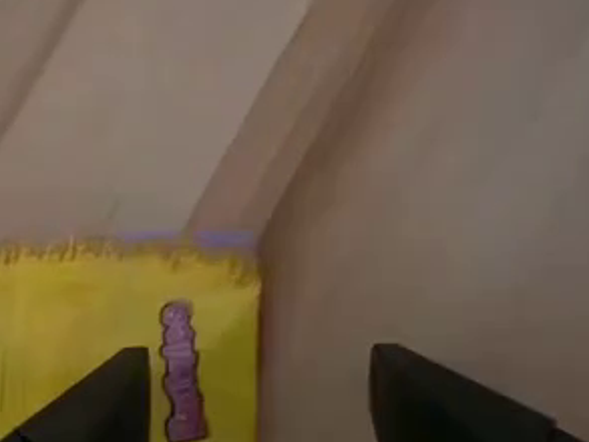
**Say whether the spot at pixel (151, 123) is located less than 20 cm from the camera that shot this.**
Yes

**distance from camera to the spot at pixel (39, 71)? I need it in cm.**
12.9 cm

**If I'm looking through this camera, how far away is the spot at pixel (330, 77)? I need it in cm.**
12.4 cm

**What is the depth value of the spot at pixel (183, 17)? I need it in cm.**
12.8 cm

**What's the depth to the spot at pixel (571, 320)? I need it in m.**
0.115 m

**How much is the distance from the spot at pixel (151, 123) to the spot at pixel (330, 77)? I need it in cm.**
3.5 cm

